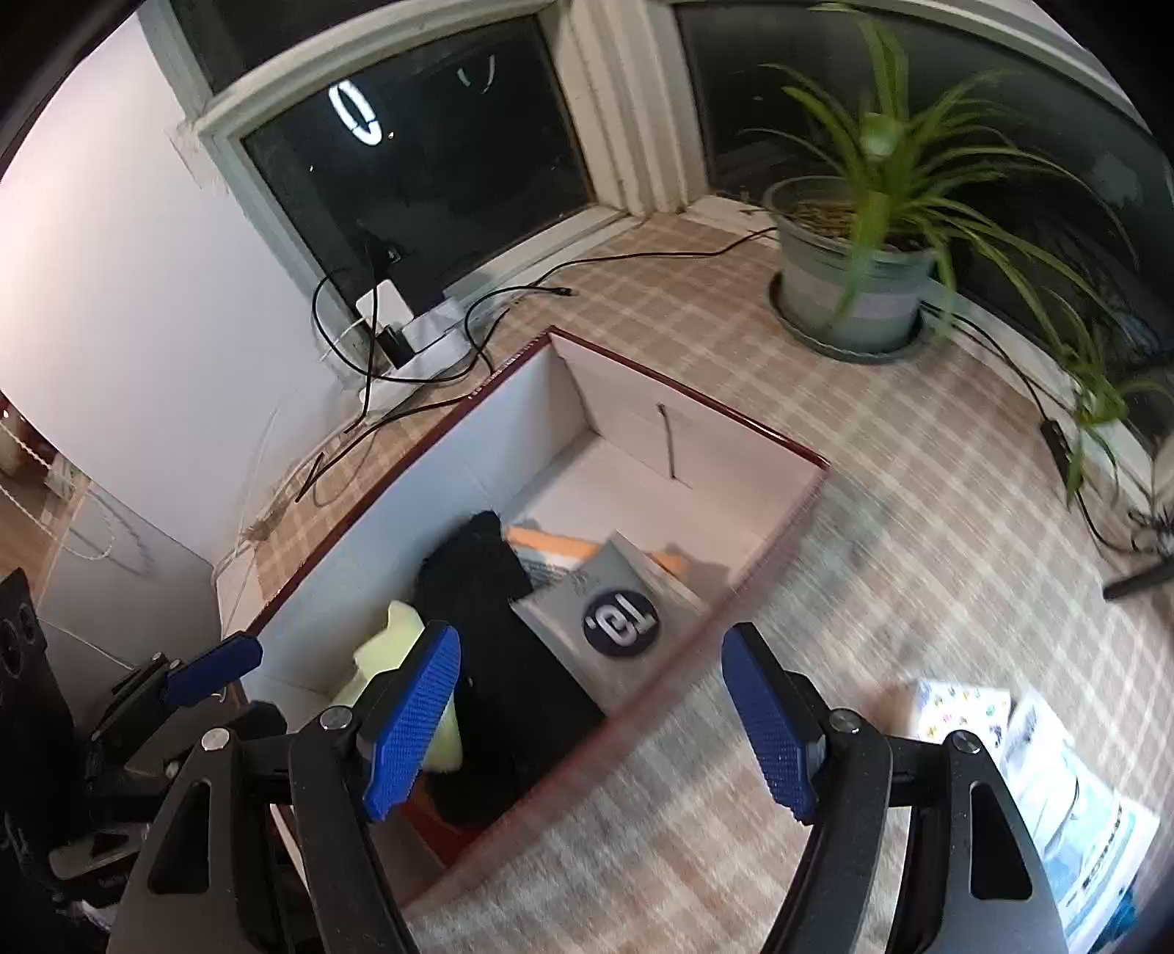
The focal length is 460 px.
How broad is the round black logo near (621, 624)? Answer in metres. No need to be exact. 0.04 metres
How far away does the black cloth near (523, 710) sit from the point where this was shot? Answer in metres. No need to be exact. 0.19 metres
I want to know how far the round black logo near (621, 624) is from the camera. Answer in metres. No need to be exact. 0.21 metres
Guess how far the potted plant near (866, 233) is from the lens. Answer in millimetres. 179 millimetres
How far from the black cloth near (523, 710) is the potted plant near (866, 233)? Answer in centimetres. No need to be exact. 30 centimetres
